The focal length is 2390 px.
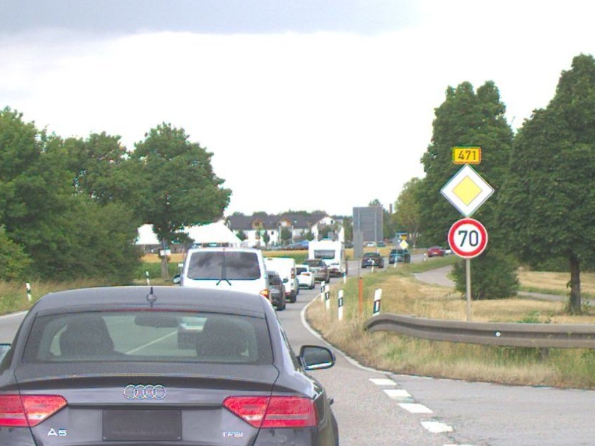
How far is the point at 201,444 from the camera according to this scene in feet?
34.5

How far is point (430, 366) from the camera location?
33.9 m

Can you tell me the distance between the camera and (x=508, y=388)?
29.5m

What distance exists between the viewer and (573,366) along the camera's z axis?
101ft

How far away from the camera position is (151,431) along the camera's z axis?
10452 millimetres

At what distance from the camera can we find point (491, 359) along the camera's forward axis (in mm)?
32624

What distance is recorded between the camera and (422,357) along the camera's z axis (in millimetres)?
35135

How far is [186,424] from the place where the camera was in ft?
34.3
